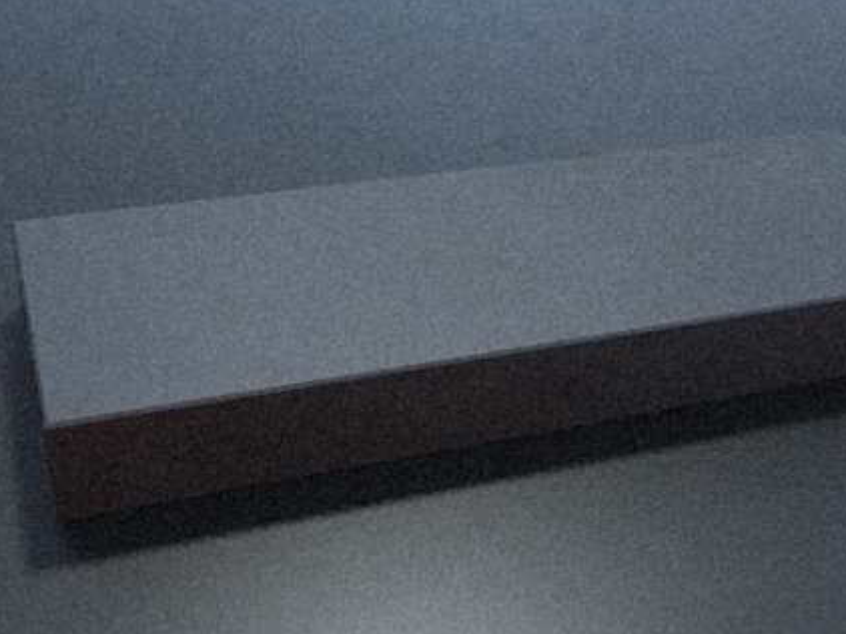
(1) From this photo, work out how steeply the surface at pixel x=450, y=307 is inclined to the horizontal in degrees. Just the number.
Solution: 0
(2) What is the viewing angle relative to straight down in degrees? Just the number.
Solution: 61
